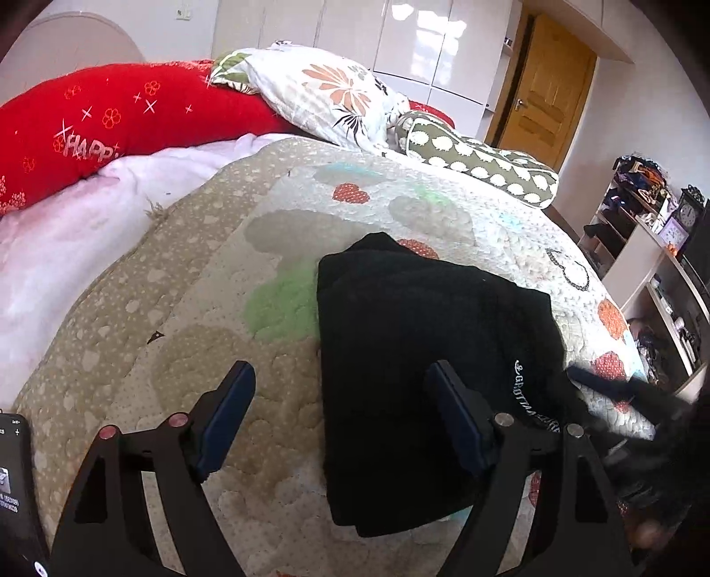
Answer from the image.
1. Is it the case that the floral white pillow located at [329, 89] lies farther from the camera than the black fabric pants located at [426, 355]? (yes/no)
Yes.
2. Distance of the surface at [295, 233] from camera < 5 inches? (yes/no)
No.
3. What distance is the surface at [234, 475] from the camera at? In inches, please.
4.5 inches.
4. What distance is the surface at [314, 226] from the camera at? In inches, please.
11.1 inches.
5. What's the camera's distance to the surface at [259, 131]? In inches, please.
19.7 inches.
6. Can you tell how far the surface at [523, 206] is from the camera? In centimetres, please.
49.5 centimetres.
